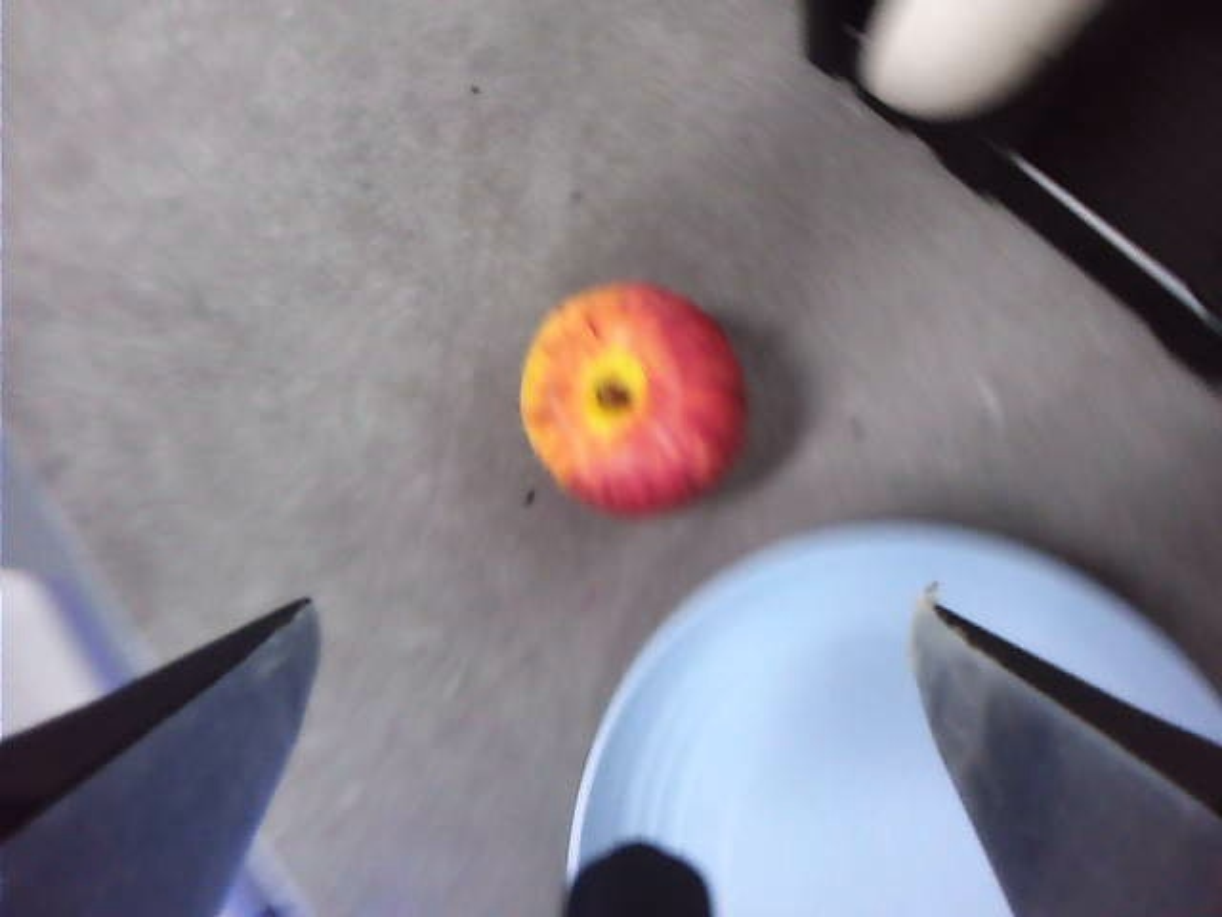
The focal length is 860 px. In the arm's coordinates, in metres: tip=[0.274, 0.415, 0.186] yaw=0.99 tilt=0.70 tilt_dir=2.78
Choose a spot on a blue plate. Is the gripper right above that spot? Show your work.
Blue plate: pixel (766, 749)
Where the gripper would land: (703, 678)
Gap right in the picture: about 0.019 m
Gap up in the picture: about -0.021 m
Picture right, in the arm's axes = (cos(yaw), sin(yaw)) = (cos(0.99), sin(0.99)) = (0.549, 0.836)
Picture up, in the arm's axes = (-sin(yaw), cos(yaw)) = (-0.836, 0.549)
Move = gap right * picture right + gap up * picture up = 0.019 * (0.549, 0.836) + (-0.021) * (-0.836, 0.549) = (0.028, 0.004) m
Target = tip + move = (0.274, 0.415) + (0.028, 0.004) = (0.302, 0.419) m
Length of the move = sqrt(0.028^2 + 0.004^2) = 0.028 m
Lined up (within 0.02 m)? 0.028 >= 0.02, so no
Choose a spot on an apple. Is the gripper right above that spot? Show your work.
Apple: pixel (634, 402)
Where the gripper would land: (703, 678)
Gap right in the picture: about -0.014 m
Gap up in the picture: about 0.077 m
Picture right, in the arm's axes = (cos(yaw), sin(yaw)) = (cos(0.99), sin(0.99)) = (0.549, 0.836)
Picture up, in the arm's axes = (-sin(yaw), cos(yaw)) = (-0.836, 0.549)
Move = gap right * picture right + gap up * picture up = -0.014 * (0.549, 0.836) + 0.077 * (-0.836, 0.549) = (-0.072, 0.031) m
Target = tip + move = (0.274, 0.415) + (-0.072, 0.031) = (0.202, 0.446) m
Length of the move = sqrt((-0.072)^2 + 0.031^2) = 0.078 m
Lined up (within 0.02 m)? 0.078 >= 0.02, so no
